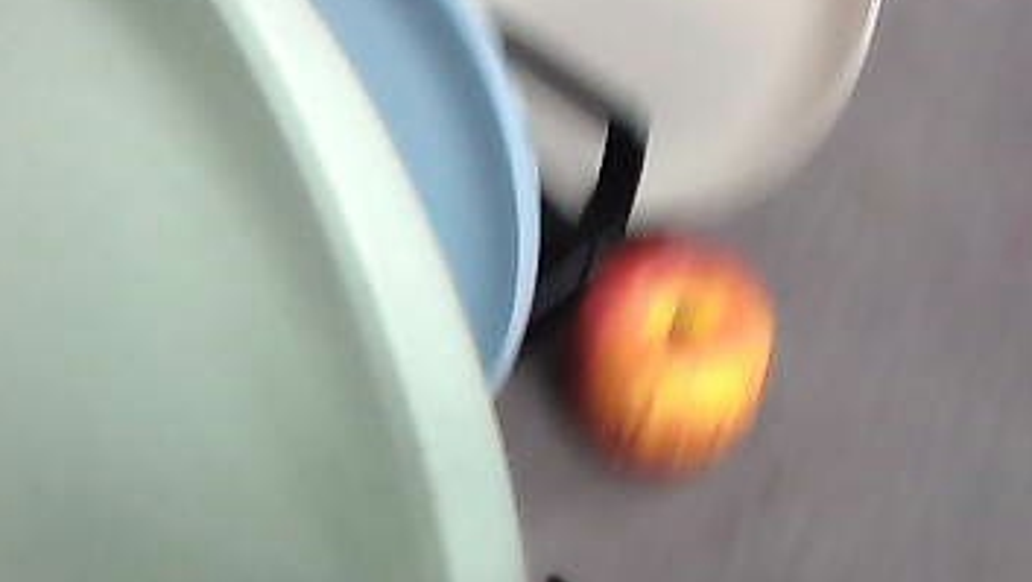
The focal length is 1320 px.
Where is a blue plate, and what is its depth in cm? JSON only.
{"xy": [422, 48], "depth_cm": 38.2}
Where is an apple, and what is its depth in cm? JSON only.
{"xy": [676, 323], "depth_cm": 42.9}
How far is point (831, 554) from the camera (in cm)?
45.4
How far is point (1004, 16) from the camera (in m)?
0.60
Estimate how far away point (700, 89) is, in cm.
49.4
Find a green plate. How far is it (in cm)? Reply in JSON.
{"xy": [86, 434], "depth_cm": 17.4}
